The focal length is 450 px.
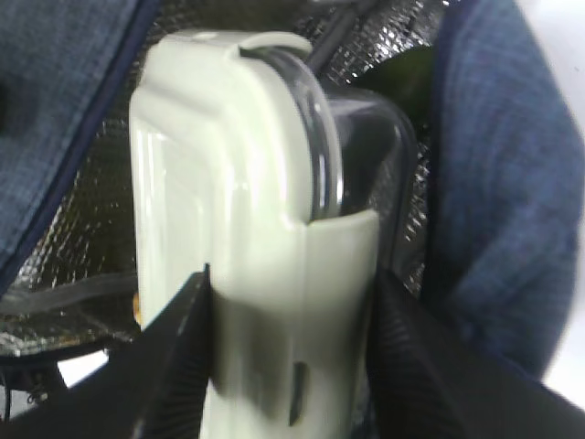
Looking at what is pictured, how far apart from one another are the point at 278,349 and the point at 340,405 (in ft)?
0.08

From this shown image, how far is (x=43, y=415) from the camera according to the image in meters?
0.06

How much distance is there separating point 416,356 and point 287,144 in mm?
45

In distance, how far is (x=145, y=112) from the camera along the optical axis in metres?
0.12

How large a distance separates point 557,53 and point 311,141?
0.20 m

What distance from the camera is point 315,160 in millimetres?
89

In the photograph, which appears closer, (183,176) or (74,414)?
(74,414)

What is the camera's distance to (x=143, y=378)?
72mm

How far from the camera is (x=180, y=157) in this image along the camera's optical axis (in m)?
0.11

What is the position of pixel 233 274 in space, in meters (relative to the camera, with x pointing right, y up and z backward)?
(-0.013, -0.015, -0.095)

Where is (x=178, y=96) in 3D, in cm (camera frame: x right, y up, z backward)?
(-2.9, 2.6, -11.1)

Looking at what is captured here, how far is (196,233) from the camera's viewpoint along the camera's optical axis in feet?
0.37

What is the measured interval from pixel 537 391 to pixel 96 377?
0.224ft

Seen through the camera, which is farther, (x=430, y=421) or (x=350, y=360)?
(x=350, y=360)

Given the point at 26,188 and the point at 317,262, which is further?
the point at 26,188

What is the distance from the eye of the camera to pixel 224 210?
0.09 m

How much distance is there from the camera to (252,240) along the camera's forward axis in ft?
0.30

